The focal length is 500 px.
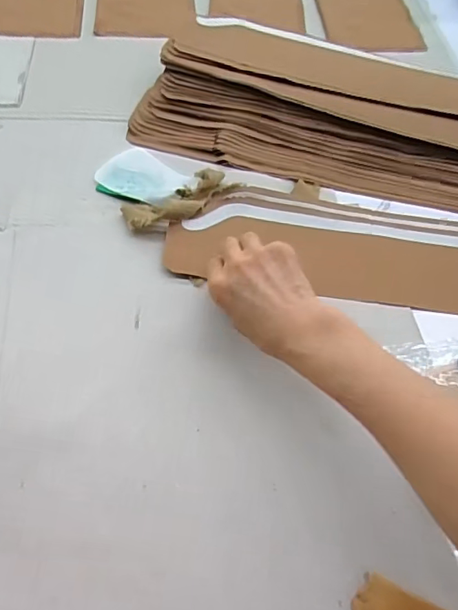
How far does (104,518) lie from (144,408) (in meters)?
0.086

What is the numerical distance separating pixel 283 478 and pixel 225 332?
0.445 feet

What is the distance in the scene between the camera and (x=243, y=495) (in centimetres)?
35.6

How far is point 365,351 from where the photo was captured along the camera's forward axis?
33.2cm

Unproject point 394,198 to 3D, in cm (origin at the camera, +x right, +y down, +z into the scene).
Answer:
(18.5, -11.9, 57.1)

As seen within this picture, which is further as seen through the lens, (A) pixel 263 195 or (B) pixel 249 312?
(A) pixel 263 195

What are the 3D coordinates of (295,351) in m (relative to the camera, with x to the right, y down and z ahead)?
(0.048, 0.034, 0.358)

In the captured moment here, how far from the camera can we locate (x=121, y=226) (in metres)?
0.498

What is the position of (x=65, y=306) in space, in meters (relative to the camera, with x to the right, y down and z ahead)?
(-0.146, 0.001, 0.442)

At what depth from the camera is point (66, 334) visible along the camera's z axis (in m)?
0.423

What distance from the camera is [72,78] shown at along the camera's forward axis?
64.9cm

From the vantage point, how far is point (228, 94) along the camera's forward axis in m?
0.605

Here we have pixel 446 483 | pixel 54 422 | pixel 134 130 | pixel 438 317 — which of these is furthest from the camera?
pixel 134 130

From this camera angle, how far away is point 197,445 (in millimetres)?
375

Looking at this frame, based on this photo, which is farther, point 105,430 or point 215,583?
point 105,430

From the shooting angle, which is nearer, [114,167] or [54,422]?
[54,422]

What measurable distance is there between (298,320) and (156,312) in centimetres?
14.1

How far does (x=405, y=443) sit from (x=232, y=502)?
12.9 cm

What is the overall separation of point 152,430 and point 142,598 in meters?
0.114

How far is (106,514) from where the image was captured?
338 millimetres

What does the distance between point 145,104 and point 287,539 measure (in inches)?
19.69

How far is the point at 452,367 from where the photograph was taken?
43.3 centimetres

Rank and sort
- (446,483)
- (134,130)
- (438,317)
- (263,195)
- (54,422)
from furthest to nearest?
(134,130), (263,195), (438,317), (54,422), (446,483)
